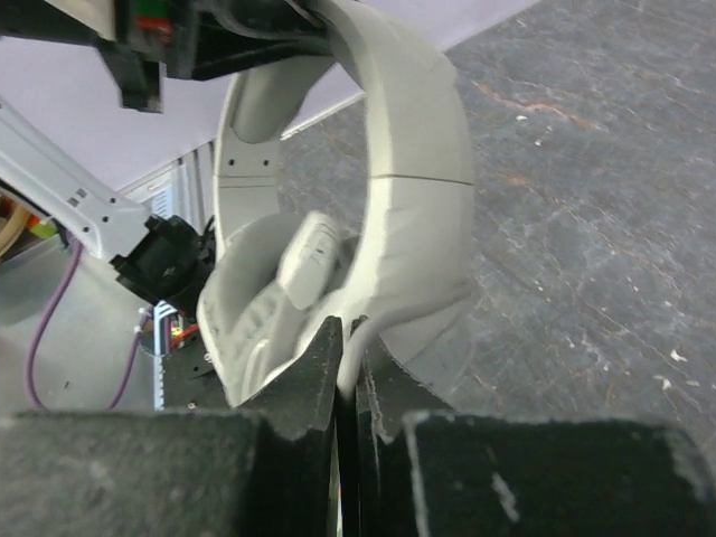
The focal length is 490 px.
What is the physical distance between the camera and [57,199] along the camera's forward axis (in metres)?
0.410

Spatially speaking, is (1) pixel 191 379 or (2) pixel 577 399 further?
(1) pixel 191 379

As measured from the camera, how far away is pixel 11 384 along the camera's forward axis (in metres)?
0.642

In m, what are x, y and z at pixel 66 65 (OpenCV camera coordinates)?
(-0.391, -0.273, 0.640)

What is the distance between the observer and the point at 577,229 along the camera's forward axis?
467 millimetres

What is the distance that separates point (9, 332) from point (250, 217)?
63.1cm

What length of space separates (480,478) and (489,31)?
0.749m

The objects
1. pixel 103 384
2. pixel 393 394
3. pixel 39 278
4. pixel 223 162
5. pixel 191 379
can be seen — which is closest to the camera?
pixel 393 394

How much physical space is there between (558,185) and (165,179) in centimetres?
58.7

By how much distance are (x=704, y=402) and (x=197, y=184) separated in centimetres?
66.6

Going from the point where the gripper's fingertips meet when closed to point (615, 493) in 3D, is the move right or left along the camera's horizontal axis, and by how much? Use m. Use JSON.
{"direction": "right", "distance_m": 0.020}

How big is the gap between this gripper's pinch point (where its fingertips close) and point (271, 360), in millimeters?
31

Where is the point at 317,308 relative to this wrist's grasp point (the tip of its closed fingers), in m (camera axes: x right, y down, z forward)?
(-0.010, -0.004, 0.012)

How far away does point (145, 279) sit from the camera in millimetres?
472

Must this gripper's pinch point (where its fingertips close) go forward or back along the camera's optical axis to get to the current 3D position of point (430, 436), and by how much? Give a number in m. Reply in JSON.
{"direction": "back", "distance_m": 0.110}

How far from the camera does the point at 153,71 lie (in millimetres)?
170

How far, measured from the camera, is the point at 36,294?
73.2 centimetres

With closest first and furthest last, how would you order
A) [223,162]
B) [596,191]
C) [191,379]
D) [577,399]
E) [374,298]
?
1. [374,298]
2. [223,162]
3. [577,399]
4. [596,191]
5. [191,379]

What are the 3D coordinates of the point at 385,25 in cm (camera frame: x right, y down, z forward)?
(0.9, -8.3, 16.4)

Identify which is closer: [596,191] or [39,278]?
[596,191]

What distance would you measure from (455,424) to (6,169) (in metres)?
0.462

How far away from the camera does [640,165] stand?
0.479m

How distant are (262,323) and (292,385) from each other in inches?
3.21

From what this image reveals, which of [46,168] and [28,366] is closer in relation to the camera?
[46,168]

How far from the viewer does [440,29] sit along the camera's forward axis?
0.741 metres

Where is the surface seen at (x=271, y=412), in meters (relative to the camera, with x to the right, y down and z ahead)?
(-0.014, 0.023, 0.077)

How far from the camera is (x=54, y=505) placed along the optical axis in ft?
0.098
